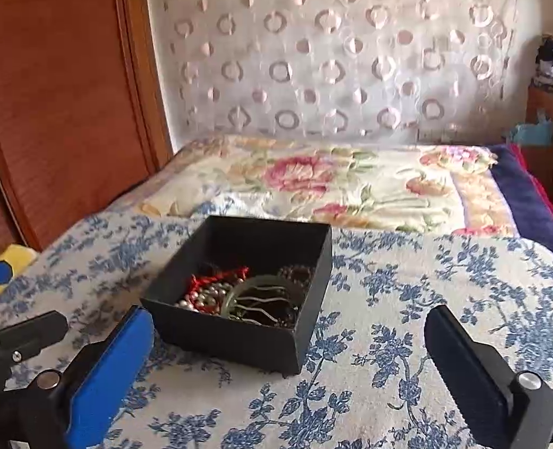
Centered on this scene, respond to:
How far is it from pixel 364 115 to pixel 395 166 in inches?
36.81

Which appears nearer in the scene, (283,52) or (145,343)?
(145,343)

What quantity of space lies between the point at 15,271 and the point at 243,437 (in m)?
0.631

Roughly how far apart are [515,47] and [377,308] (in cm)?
210.6

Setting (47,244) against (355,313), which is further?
(47,244)

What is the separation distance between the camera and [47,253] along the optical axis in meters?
0.423

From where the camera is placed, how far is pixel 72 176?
0.991 metres

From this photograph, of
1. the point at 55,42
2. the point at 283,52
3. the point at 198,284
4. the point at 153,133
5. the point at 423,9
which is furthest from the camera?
the point at 283,52

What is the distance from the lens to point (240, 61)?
1983 millimetres

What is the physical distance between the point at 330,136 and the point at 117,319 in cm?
199.7

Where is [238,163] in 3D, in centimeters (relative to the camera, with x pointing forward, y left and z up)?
(136.1, 15.9, 25.2)

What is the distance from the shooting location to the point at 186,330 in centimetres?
24.6

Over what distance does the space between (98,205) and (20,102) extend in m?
0.500

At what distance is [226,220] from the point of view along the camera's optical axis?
1.100 feet

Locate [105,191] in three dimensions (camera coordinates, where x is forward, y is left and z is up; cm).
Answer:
(115.7, 65.0, 12.0)

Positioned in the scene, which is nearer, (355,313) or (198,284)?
(355,313)

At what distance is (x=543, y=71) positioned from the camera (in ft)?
4.515

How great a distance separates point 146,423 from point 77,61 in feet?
3.857

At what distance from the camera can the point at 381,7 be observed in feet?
5.210

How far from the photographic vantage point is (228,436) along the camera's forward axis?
0.197 meters

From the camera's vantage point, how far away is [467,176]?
1.064 meters

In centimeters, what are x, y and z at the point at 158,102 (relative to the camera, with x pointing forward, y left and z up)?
(221.0, 85.8, 87.4)

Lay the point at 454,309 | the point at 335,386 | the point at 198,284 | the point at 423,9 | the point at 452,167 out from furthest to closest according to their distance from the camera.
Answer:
the point at 423,9, the point at 452,167, the point at 198,284, the point at 454,309, the point at 335,386
